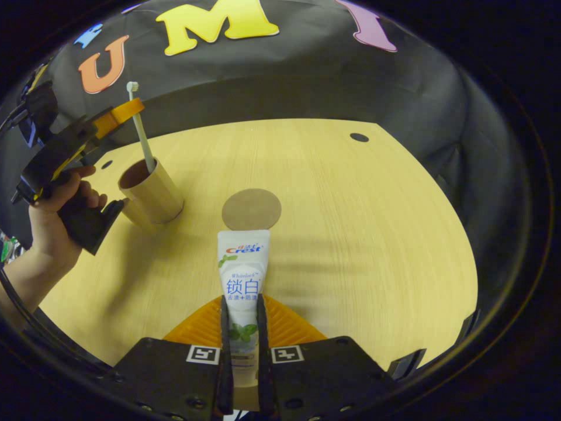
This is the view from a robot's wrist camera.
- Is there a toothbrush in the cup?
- Yes, a toothbrush is standing in the cup.
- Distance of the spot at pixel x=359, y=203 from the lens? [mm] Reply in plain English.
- Looking through the camera, the spot at pixel x=359, y=203 is about 309 mm away.
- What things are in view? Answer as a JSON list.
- ["toothpaste tube", "toothbrush", "cup", "wooden tabletop", "two grippers", "hand", "colorful letters", "black backdrop"]
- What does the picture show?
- A gripper holds a Crest toothpaste tube over a light wooden table, while a hand works a second gripper near a toothbrush in a cup.
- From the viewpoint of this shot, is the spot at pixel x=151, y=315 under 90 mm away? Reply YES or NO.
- NO
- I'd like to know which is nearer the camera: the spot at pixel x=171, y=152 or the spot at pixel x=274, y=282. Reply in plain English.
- Of the spot at pixel x=171, y=152 and the spot at pixel x=274, y=282, the lower depth value goes to the spot at pixel x=274, y=282.
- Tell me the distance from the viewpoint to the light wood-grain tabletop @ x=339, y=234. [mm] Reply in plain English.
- Along the camera's viewing axis, the light wood-grain tabletop @ x=339, y=234 is 269 mm out.
